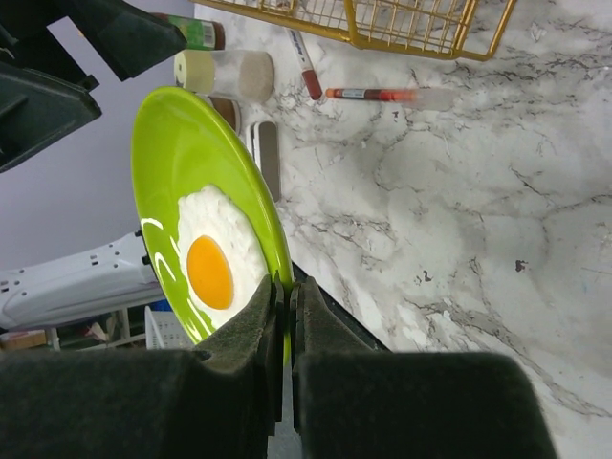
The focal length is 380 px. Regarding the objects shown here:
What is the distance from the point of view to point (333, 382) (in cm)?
3.2

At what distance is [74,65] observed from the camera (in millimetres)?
270

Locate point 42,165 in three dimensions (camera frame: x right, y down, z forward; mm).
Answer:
(-486, -121, 676)

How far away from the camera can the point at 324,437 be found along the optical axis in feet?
0.096

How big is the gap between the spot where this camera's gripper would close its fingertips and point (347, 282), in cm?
26.0

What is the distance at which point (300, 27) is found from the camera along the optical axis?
218 mm

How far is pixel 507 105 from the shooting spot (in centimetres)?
23.6

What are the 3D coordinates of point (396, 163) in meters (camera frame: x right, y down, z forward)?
(0.075, -0.059, 0.321)

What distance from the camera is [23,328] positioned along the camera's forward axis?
0.491 meters

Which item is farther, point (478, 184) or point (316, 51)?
point (316, 51)

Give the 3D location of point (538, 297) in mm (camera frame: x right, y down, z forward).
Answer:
(147, 42, 238)

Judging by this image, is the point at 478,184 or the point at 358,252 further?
the point at 358,252

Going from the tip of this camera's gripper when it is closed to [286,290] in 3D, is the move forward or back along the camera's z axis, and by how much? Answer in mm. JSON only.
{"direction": "back", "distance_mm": 26}

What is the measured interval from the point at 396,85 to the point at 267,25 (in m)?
0.237

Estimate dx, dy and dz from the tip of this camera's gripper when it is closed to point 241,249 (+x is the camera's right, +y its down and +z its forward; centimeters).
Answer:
(-2.5, -1.2, 2.0)

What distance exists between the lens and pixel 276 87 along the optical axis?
46.2 centimetres

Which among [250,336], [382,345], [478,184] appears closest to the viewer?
[250,336]

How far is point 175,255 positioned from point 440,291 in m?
0.204

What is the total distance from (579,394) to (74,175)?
2.659 feet

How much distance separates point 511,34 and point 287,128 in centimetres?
27.4

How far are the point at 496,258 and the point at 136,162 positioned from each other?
9.51 inches

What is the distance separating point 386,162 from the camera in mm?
330

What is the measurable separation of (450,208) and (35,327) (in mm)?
548

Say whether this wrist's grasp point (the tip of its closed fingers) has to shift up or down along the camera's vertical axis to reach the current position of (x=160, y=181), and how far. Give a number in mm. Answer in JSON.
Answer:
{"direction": "up", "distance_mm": 50}

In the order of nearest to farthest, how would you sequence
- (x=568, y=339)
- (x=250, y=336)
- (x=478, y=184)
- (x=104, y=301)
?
(x=250, y=336)
(x=568, y=339)
(x=478, y=184)
(x=104, y=301)

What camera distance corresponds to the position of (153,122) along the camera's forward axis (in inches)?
7.60

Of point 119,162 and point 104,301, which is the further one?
point 119,162
